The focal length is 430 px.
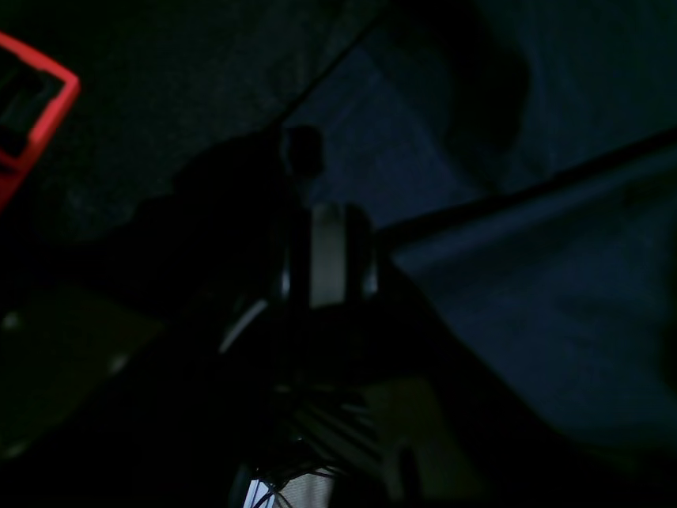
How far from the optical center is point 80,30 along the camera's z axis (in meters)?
0.16

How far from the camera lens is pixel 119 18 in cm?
16.2

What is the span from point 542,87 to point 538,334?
131mm

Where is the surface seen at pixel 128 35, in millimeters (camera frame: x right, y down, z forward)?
(-81, -84, 163)

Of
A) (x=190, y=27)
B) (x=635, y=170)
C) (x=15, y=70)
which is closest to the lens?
(x=15, y=70)

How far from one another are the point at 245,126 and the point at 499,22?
142 millimetres

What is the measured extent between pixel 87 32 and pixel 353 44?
0.11 meters

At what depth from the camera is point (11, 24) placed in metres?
0.15

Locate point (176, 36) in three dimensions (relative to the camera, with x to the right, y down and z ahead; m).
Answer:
(-0.065, -0.087, 0.170)

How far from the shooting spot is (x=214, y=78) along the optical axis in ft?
0.58

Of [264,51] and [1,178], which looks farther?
[264,51]

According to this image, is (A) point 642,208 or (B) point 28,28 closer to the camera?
(B) point 28,28

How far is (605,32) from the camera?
26.1cm

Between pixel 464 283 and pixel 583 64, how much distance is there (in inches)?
5.94

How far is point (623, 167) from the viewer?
0.854ft

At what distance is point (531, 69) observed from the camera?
0.23m

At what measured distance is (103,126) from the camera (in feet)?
0.52

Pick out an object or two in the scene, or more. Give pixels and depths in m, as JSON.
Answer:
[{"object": "red clamp", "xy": [28, 119], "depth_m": 0.135}]
